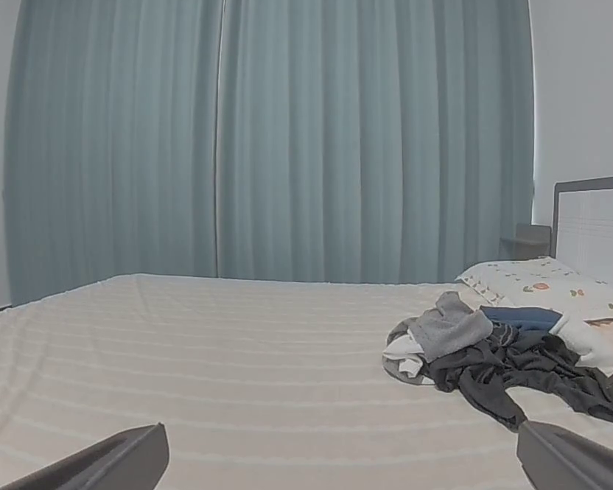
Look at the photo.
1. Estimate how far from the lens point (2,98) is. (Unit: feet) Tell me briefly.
Somewhere near 7.1 feet.
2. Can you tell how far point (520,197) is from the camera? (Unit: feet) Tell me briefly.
Around 6.0 feet.
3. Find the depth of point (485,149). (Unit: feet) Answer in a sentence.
I'd say 6.0 feet.
